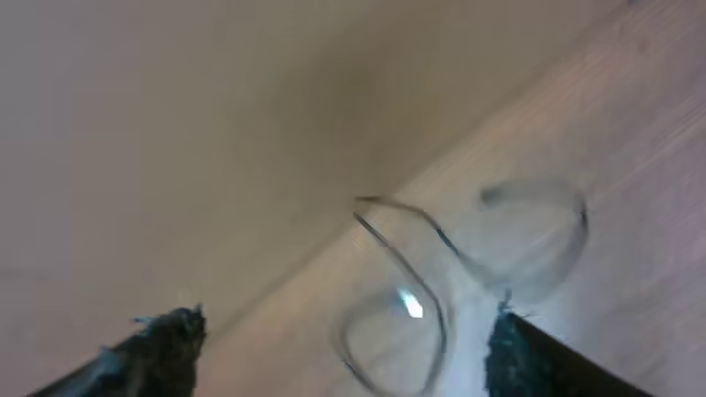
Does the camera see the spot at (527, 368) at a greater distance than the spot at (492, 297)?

no

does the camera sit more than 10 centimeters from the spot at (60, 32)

yes

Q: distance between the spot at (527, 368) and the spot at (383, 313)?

38.6 centimeters

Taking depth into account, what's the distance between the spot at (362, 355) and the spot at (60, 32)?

41.5 centimeters

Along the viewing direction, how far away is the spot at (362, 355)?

43.9 centimeters

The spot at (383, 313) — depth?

44.6 centimeters

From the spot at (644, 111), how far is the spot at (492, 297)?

26.7 centimeters

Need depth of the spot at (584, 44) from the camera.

44.9 centimeters

